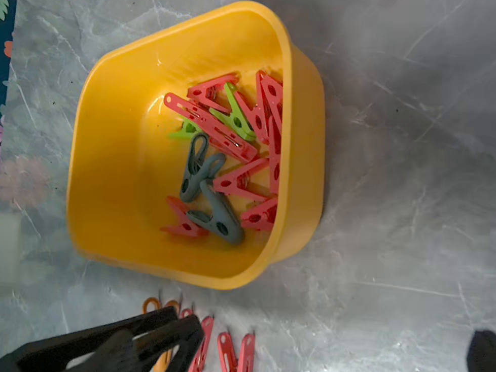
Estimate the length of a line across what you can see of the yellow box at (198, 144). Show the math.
Physical size: about 16.4 cm
Endpoints: (189, 283), (207, 13)
Apparent size = sqrt((207 - 189)^2 + (283 - 13)^2) = 271 px
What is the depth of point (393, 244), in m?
0.210
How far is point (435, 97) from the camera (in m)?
0.206
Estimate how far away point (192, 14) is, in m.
0.347
